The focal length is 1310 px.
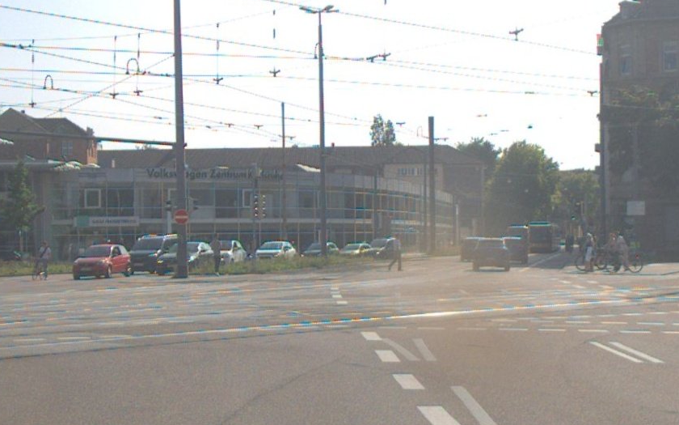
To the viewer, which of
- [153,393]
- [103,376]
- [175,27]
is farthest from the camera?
[175,27]

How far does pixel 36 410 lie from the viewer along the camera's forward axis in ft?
40.0

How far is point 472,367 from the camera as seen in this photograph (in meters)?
16.4

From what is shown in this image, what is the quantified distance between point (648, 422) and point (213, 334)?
10300 millimetres

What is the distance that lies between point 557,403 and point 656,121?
68815mm

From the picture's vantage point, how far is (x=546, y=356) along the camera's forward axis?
18145 millimetres

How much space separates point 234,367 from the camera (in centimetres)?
1612

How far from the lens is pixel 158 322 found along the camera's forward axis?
2433cm

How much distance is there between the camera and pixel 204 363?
16567 millimetres

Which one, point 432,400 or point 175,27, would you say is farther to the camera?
point 175,27

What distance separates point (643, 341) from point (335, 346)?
4.90 m

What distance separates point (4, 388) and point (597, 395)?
20.5ft

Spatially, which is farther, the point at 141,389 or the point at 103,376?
the point at 103,376

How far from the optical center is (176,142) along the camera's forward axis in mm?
54287

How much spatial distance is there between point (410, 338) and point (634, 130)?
62.5 m

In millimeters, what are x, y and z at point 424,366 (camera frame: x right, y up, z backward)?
(1068, -1843, -16401)

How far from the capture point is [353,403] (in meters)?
13.1

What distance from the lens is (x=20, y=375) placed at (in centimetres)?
1509

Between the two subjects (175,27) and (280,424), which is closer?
(280,424)

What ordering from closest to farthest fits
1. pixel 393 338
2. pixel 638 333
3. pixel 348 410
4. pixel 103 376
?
pixel 348 410 < pixel 103 376 < pixel 393 338 < pixel 638 333

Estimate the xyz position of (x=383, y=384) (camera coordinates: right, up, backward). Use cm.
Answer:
(49, -183, -1457)

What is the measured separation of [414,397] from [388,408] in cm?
100

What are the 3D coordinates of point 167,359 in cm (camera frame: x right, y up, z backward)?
(-225, -183, -1698)
